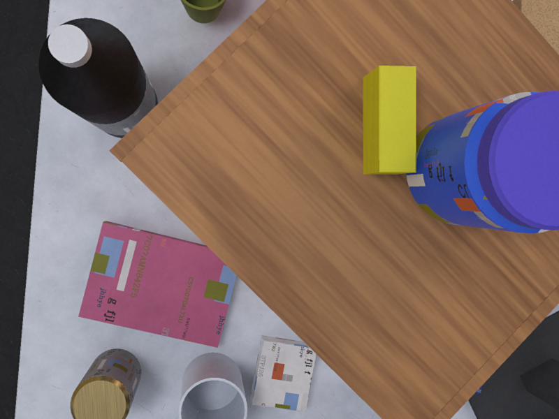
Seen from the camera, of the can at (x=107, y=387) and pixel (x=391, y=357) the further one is the can at (x=107, y=387).
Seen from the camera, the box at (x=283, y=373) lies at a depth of 76.3 centimeters.
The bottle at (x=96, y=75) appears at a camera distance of 48.5 centimeters.
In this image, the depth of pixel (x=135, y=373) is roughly 71.9 centimeters.
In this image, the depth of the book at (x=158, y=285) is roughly 74.3 centimeters.
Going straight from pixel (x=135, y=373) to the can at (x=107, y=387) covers 7.9 centimeters.
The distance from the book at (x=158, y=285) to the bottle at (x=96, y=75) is 33.5 centimeters.
